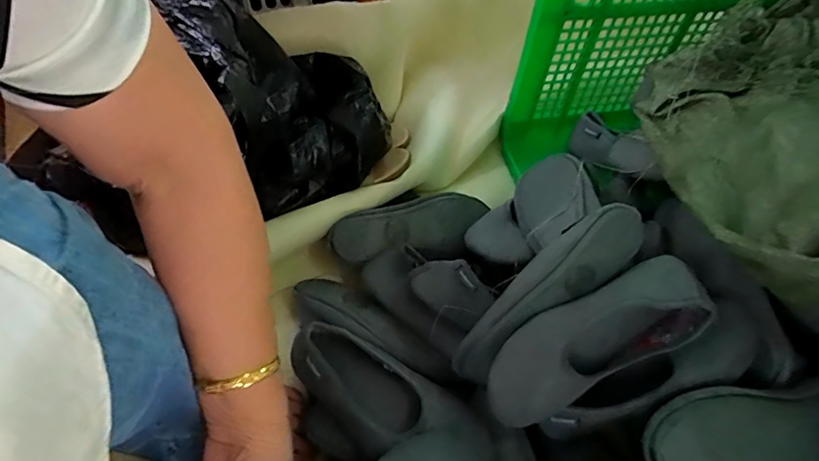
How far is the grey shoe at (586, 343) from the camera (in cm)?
48.4
